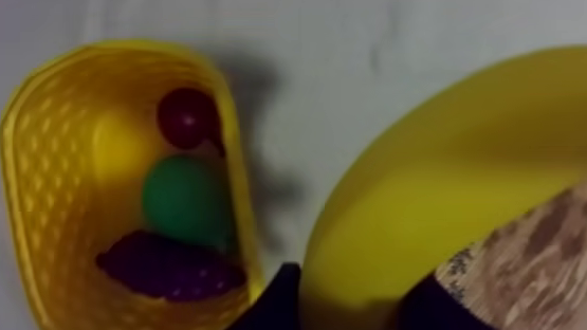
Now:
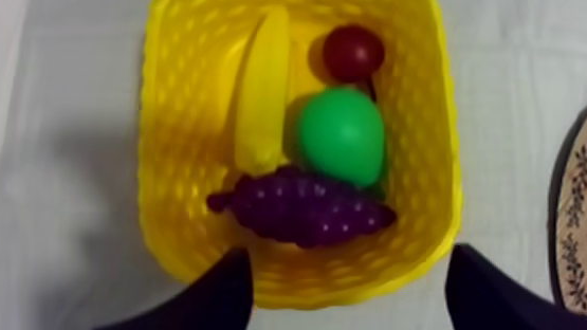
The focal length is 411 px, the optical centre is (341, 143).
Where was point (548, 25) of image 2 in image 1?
[439, 39]
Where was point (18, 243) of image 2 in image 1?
out of view
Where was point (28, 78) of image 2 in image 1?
out of view
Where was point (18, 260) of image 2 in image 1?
out of view
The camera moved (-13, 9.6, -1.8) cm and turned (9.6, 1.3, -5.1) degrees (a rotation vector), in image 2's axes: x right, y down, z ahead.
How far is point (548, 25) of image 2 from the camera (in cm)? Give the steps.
In image 1: (439, 39)
Lens distortion: too large to triangulate
Estimated depth ≈ 36.7 cm
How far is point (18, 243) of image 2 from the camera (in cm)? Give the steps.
In image 1: out of view, so can't triangulate
Estimated depth ≈ 30.3 cm
